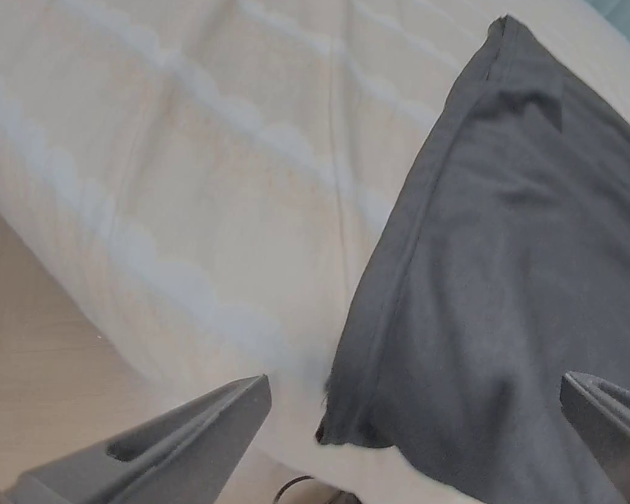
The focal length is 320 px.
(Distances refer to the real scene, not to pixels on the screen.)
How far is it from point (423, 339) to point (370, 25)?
210 millimetres

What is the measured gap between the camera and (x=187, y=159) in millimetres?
132

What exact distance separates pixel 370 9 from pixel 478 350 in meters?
0.245

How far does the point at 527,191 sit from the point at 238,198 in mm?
153

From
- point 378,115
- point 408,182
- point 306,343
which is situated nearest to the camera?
point 306,343

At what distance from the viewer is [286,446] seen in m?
0.120

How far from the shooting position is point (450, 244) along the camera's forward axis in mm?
131

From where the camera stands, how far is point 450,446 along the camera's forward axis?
0.360ft

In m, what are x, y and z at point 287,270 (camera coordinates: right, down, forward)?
(-0.011, 0.007, 0.125)

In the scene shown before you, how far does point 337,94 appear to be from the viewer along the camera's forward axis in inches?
6.26

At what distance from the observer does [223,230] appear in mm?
126

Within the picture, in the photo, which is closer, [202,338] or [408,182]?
[202,338]

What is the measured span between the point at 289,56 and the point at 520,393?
0.683 ft

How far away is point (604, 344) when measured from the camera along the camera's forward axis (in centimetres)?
12.8

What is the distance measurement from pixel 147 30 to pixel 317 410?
207mm

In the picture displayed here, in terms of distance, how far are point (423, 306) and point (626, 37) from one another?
1731 millimetres

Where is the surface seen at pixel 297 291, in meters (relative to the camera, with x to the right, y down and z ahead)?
(-0.007, 0.015, 0.122)

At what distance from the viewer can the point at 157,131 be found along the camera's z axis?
0.436 feet

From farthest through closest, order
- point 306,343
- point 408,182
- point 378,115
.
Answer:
point 378,115
point 408,182
point 306,343

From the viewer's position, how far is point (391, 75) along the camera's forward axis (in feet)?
0.578

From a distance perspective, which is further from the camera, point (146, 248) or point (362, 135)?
point (362, 135)

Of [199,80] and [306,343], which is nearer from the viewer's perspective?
[306,343]

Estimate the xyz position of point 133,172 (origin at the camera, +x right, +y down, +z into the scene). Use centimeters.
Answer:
(-7.6, -3.0, 12.6)
